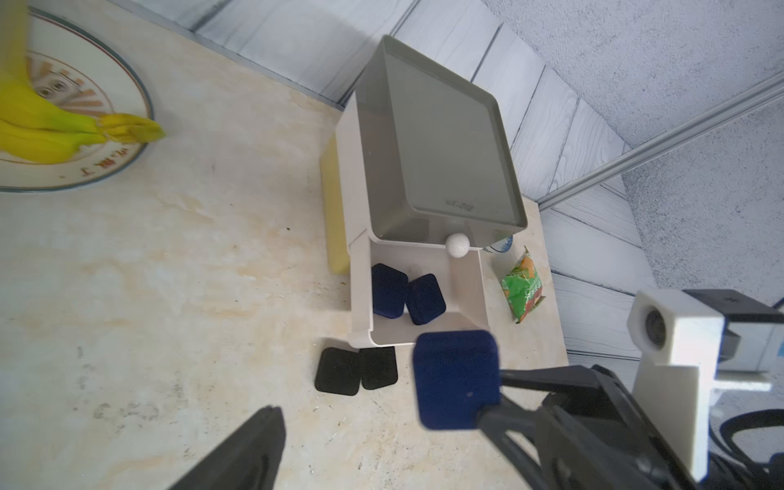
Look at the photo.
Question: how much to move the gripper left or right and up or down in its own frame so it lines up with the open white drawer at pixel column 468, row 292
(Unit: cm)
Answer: 10.4 right; 14.5 down

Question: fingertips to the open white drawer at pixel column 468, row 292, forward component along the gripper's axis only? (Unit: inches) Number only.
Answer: 11.3

